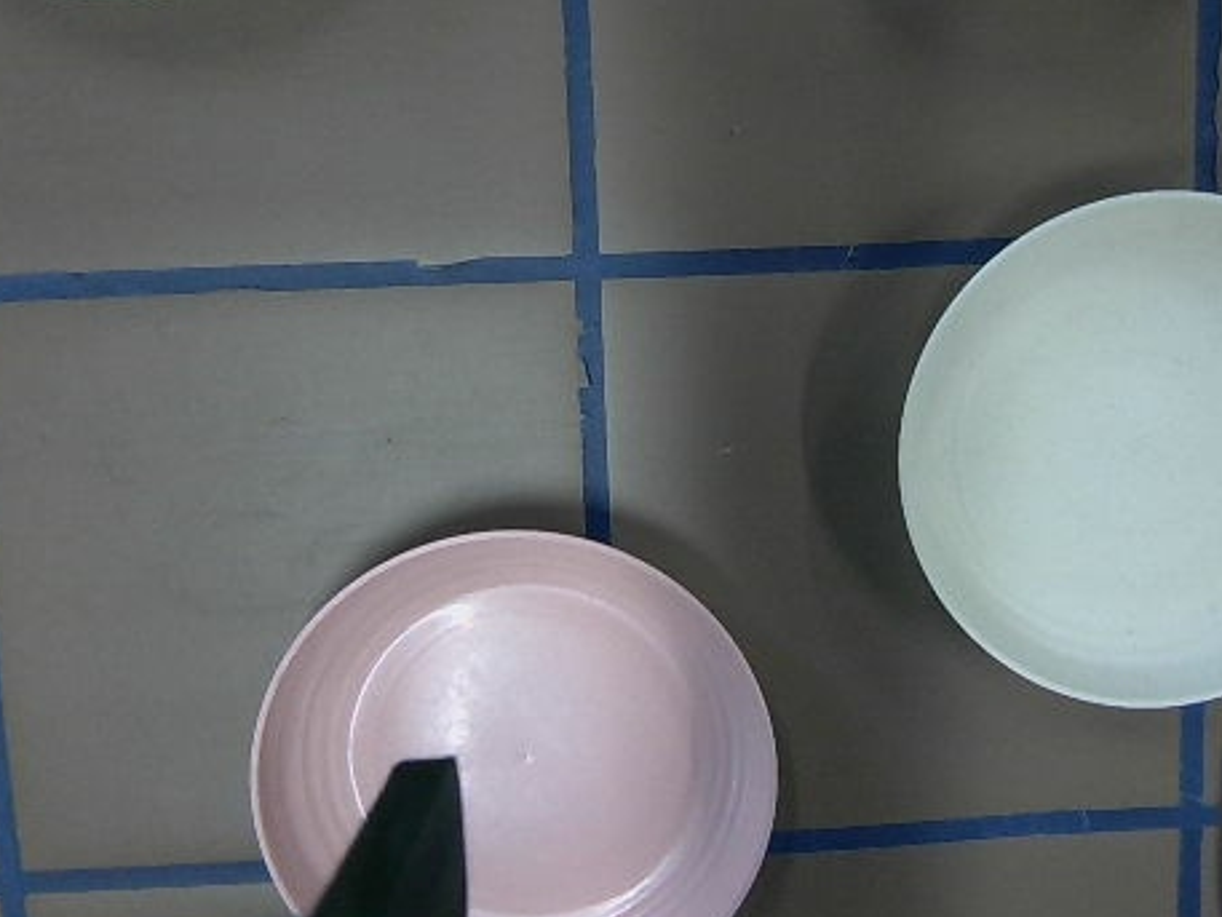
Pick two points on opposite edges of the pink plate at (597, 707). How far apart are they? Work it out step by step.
True size: about 20.6 cm
Opposite edges: (255, 752), (774, 752)
Size in pixels = 774 - 255 = 519 px
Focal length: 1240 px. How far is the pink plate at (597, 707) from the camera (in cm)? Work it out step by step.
Distance from the camera = focal length * true size / size in pixels = 1240 * 20.6 / 519 = 49.2 cm
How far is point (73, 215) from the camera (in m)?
0.47
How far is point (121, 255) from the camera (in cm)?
47.4
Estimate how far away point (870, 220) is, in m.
0.49
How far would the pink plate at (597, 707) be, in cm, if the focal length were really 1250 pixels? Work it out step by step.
Distance from the camera = focal length * true size / size in pixels = 1250 * 20.6 / 519 = 49.6 cm
